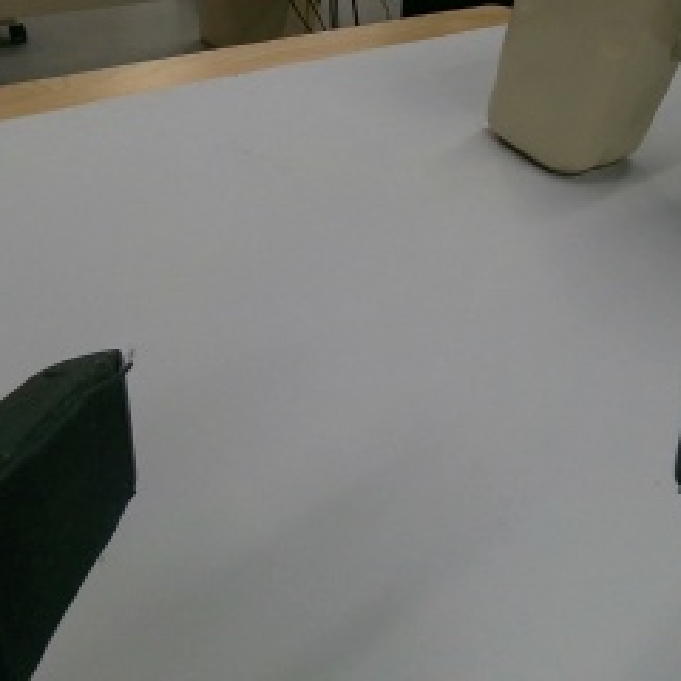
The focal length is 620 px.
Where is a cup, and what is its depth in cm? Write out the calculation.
Position in the image: (585, 78)
Edges: (495, 86), (668, 86)
Size in the image = 668 - 495 = 173 px
Real size ≈ 9.6 cm
Distance from the camera = focal length * real size / size in the image = 620 * 9.6 / 173 = 34.4 cm
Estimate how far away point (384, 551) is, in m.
0.190
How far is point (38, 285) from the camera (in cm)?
26.0
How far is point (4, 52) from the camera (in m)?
1.807
